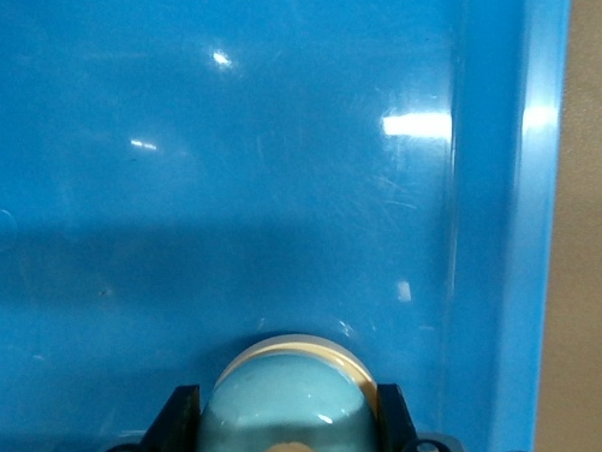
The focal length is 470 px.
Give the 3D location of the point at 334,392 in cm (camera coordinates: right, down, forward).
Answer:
(1.0, 5.1, 14.1)

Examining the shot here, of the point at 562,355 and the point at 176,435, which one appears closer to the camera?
the point at 176,435

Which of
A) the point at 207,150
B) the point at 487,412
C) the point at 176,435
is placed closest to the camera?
the point at 176,435

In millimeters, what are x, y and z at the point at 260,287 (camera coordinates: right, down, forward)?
(-15, 24, 178)

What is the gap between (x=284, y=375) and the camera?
143 mm

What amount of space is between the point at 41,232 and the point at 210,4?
4.24 inches

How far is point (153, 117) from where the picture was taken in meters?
0.175

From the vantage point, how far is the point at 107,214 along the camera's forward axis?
0.589ft

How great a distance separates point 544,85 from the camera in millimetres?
139

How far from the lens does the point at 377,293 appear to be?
0.174m

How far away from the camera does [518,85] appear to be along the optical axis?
0.141 m

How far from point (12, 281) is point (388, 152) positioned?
0.154 meters

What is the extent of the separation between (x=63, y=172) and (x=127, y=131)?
0.098 ft

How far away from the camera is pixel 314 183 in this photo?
0.567ft

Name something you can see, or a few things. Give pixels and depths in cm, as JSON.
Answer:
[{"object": "blue bell", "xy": [287, 439], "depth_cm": 13.3}]

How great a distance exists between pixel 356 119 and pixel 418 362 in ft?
0.308

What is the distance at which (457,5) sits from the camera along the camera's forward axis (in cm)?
16.3

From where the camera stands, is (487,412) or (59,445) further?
(59,445)
